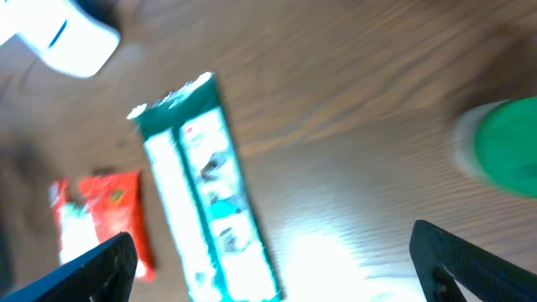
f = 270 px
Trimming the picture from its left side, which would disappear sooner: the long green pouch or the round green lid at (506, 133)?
the long green pouch
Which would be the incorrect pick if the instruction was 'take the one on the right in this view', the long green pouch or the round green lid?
the long green pouch
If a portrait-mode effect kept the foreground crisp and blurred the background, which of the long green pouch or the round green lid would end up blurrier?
the long green pouch
